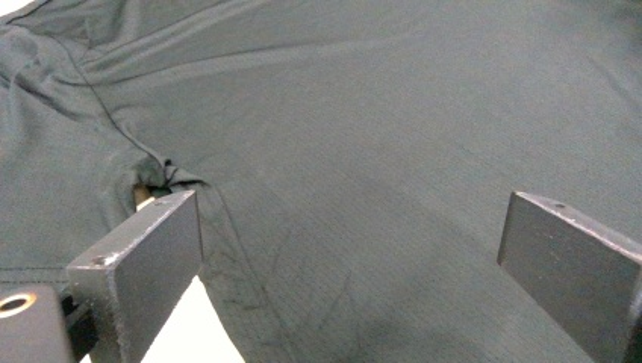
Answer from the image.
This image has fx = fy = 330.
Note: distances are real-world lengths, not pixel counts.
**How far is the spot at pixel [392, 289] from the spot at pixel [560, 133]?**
0.16 m

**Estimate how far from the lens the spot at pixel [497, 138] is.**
0.21 m

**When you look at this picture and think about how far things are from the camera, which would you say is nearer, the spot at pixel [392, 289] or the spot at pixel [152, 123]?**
The spot at pixel [392, 289]

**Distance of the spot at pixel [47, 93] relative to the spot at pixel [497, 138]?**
0.29 m

